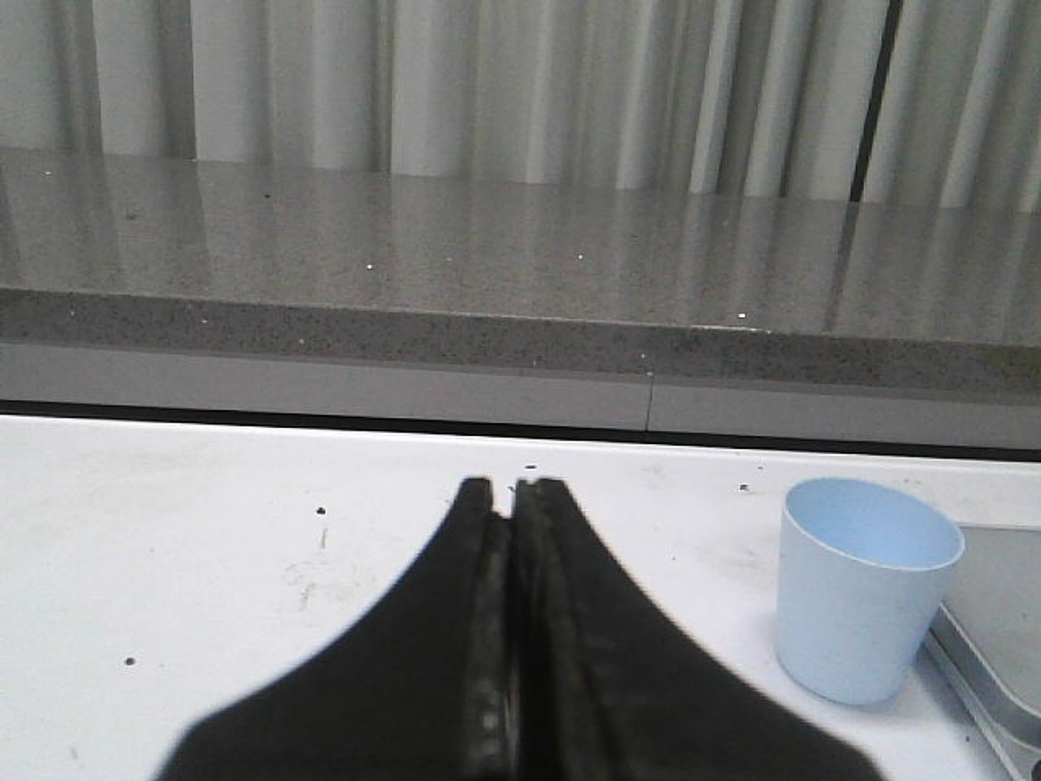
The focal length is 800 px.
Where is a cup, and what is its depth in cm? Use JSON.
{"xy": [862, 588], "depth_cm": 33.7}
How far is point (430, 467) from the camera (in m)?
0.548
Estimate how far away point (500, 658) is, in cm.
7.6
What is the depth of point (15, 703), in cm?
33.6
